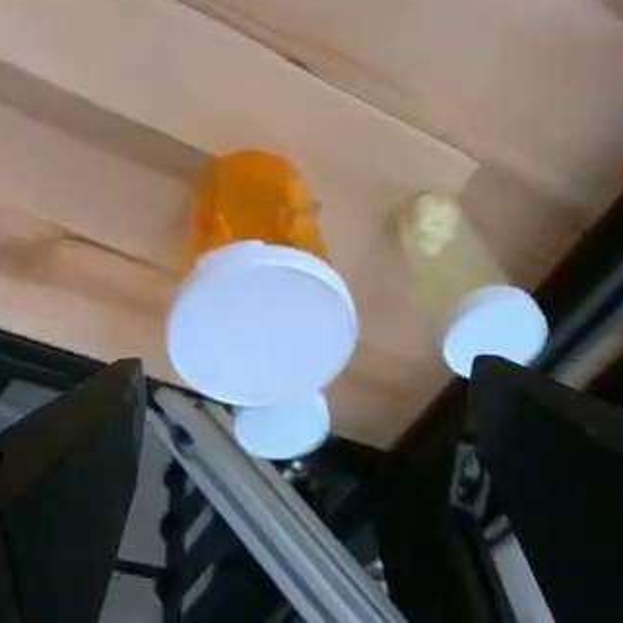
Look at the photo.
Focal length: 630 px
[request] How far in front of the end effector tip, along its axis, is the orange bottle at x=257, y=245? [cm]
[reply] 3.7 cm
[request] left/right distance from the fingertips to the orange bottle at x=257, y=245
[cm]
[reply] Left by 1.1 cm
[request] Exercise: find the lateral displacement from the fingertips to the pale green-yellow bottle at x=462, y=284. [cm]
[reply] Right by 4.5 cm
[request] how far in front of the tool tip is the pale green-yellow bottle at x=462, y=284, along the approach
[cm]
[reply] 6.3 cm
